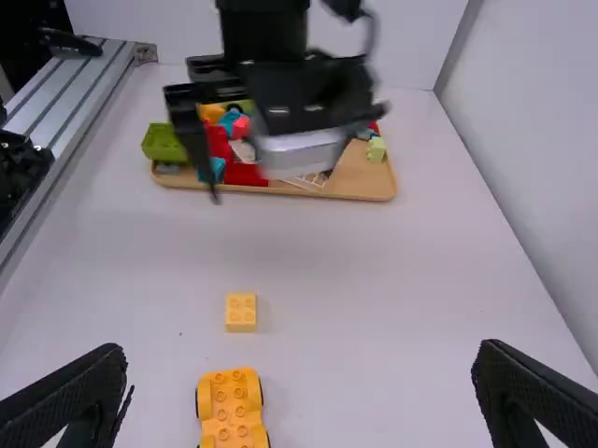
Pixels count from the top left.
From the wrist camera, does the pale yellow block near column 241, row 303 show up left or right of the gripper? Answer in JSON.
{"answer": "left"}

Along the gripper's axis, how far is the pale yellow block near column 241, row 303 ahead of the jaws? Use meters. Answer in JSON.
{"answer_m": 0.254}

